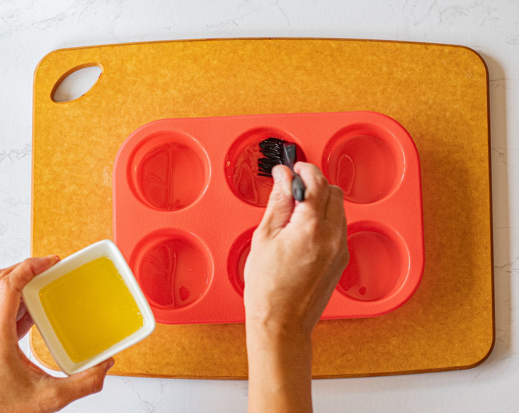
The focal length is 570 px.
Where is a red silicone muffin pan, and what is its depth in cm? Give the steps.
Location: (227, 200)
Opposite edges: (115, 213), (420, 204)
Apparent size = sqrt((420 - 115)^2 + (213 - 204)^2) = 305 px
True size: about 26.5 cm
Depth = focal length * true size / apparent size = 570 * 26.5 / 305 = 49.5 cm
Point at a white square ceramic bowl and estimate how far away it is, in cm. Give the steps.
Location: (66, 269)
Opposite edges: (48, 346), (124, 260)
Apparent size = sqrt((124 - 48)^2 + (346 - 260)^2) = 115 px
True size: about 9.1 cm
Depth = focal length * true size / apparent size = 570 * 9.1 / 115 = 45.1 cm
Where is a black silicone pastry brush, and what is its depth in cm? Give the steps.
Location: (281, 157)
Opposite edges: (265, 139), (304, 199)
Apparent size = sqrt((304 - 265)^2 + (199 - 139)^2) = 72 px
True size: about 6.2 cm
Depth = focal length * true size / apparent size = 570 * 6.2 / 72 = 49.1 cm
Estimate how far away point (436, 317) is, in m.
0.52
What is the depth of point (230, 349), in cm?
51.9
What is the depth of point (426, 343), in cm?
52.1
